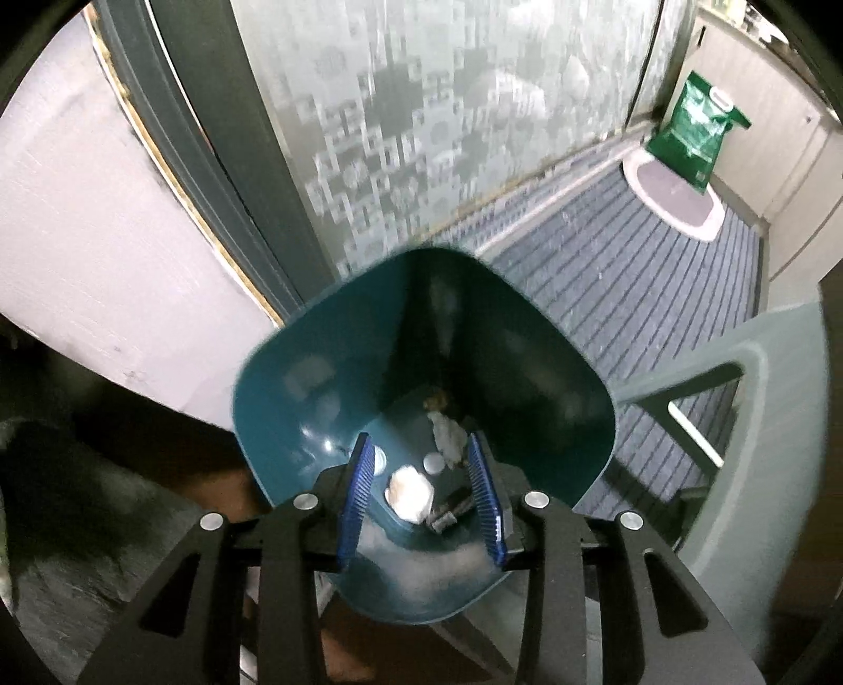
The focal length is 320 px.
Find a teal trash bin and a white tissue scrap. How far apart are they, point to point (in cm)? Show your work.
Teal trash bin: at (428, 322), depth ≈ 32.8 cm
White tissue scrap: at (449, 436), depth ≈ 44.5 cm
Offset across the image ≈ 15.1 cm
Depth offset = 44.5 − 32.8 = 11.7 cm
Distance = √(offset across the image² + depth offset²) = √(15.1² + 11.7²) = 19.1 cm
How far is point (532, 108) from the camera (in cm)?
34.4
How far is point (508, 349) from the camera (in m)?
0.274
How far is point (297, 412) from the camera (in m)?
0.286
